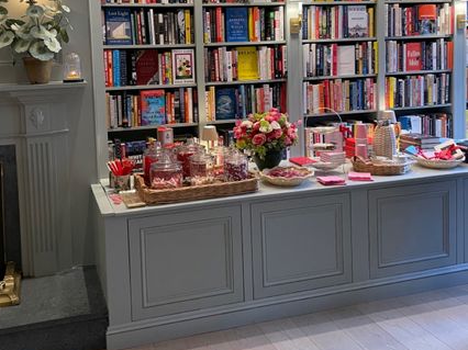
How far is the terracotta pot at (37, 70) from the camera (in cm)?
320.9
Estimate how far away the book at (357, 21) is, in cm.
434.8
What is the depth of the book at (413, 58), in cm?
450.4
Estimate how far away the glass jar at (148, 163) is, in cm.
308.8
